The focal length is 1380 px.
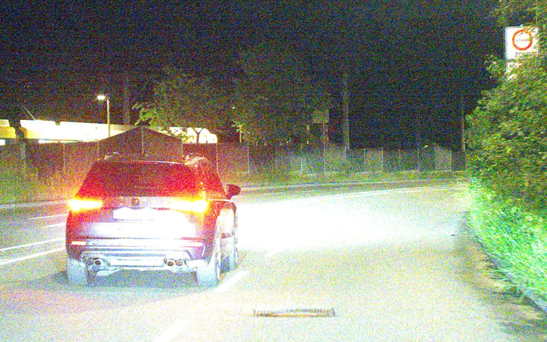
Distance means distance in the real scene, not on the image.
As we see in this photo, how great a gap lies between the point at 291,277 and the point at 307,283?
98 centimetres

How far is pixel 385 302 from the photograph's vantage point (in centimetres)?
1510

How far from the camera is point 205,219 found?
50.0ft

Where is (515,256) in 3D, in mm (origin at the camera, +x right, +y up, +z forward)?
(3236, -1140, 18424)

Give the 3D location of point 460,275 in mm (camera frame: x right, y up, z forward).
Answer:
(2561, -1411, 18822)

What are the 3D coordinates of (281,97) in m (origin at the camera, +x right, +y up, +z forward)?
(0.45, 4.02, 75.65)

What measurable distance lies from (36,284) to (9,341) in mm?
5454

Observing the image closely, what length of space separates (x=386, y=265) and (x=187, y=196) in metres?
5.87

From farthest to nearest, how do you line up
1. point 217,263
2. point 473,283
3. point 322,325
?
point 473,283
point 217,263
point 322,325

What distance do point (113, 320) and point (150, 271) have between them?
1.99 metres

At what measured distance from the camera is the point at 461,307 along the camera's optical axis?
14600 millimetres

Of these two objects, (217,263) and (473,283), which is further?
(473,283)

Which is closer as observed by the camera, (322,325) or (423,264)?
(322,325)

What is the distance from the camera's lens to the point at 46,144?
162ft

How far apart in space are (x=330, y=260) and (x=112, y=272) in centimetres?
643

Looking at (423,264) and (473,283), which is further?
(423,264)

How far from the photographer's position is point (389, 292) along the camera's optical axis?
16236 millimetres

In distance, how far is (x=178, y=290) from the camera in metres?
16.3

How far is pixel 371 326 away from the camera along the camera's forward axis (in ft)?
42.6

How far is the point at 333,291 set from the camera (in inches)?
643

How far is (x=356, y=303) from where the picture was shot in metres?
15.0

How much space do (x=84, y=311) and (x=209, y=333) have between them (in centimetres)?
216

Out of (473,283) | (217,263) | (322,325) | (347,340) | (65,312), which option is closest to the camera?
(347,340)
